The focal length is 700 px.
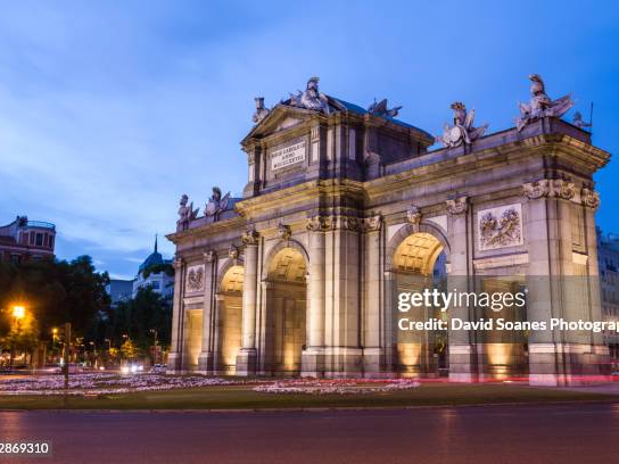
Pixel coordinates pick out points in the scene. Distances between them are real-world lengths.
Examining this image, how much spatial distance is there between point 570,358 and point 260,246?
25.7 meters

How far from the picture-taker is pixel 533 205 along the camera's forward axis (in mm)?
38066

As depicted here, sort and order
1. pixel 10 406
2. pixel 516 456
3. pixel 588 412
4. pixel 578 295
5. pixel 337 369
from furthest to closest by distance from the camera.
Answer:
pixel 337 369, pixel 578 295, pixel 10 406, pixel 588 412, pixel 516 456

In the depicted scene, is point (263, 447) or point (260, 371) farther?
point (260, 371)

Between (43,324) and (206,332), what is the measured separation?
81.1 ft

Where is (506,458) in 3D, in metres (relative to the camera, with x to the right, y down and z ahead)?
(3.25, 3.74, 11.43)

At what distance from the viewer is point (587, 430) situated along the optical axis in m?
15.2

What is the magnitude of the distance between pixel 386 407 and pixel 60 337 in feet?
44.9

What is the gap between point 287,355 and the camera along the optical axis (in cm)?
5329

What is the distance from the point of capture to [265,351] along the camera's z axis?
51.2 meters

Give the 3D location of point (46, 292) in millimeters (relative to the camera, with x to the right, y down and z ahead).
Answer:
(-28155, 6507, 75020)

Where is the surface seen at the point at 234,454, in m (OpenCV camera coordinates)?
(-1.31, 3.91, 12.26)

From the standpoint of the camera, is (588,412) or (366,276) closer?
(588,412)

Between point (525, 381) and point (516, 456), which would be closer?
point (516, 456)

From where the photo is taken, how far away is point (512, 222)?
39.3 meters

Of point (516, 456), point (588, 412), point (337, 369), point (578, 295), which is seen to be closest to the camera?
point (516, 456)

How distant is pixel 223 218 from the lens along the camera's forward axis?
6422 cm

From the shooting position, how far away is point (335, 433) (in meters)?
15.3

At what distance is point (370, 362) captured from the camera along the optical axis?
151 feet

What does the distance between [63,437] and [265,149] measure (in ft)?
138

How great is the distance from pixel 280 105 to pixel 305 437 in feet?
134

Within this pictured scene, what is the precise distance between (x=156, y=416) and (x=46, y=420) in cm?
296

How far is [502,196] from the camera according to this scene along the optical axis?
40.1 meters
